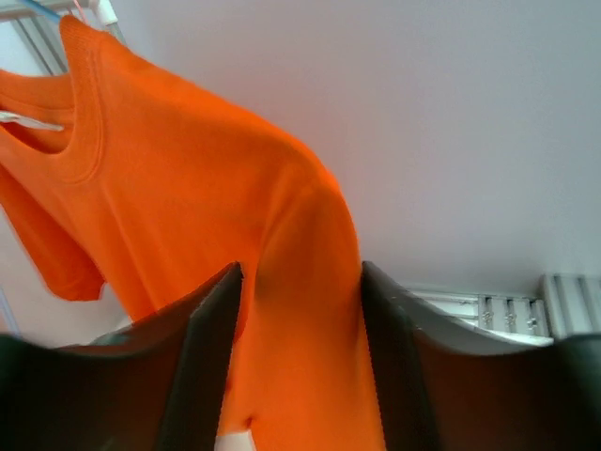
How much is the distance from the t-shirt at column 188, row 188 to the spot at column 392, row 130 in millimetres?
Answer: 384
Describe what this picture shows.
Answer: A bright orange shirt hangs in front of a plain pale grey surface, with two dark gripper fingers at the bottom of the view.
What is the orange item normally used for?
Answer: Wearing on the upper body
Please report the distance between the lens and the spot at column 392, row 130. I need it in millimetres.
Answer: 492
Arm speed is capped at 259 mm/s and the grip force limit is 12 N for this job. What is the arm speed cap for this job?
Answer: 259 mm/s
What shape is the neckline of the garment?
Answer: Rounded
